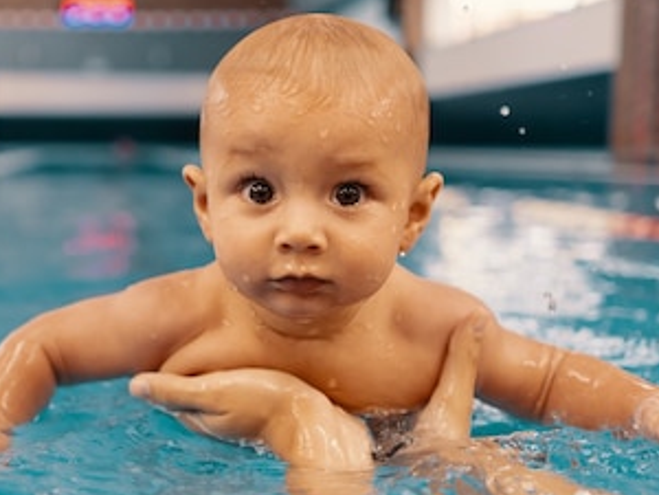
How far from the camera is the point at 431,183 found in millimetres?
1755

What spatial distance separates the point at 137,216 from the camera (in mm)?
7259

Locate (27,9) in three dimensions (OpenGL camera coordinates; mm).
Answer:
(-5789, 4564, -22401)

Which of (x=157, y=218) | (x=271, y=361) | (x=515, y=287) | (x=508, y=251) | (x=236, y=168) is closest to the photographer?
(x=236, y=168)

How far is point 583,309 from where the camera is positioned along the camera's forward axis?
3657mm

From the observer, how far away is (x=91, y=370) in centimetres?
192

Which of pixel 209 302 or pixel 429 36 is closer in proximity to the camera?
pixel 209 302

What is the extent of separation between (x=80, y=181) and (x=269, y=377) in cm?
1030

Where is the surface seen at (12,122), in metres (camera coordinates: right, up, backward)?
(-6.25, 2.48, -22.90)

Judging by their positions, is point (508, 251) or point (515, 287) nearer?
point (515, 287)

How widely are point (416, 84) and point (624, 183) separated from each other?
26.7 ft

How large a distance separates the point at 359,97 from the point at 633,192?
7.42 metres

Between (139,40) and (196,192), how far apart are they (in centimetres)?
2169

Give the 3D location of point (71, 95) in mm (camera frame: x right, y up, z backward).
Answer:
(-5042, 2973, -22862)

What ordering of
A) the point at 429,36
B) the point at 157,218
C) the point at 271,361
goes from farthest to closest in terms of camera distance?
the point at 429,36
the point at 157,218
the point at 271,361

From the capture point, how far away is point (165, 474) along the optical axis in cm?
165

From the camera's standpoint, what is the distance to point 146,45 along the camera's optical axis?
22788 millimetres

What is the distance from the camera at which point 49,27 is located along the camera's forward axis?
886 inches

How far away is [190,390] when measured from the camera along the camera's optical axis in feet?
5.70

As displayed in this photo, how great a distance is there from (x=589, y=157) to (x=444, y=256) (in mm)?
8318

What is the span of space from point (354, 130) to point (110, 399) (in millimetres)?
948

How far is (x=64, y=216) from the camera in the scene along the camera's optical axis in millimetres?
7200
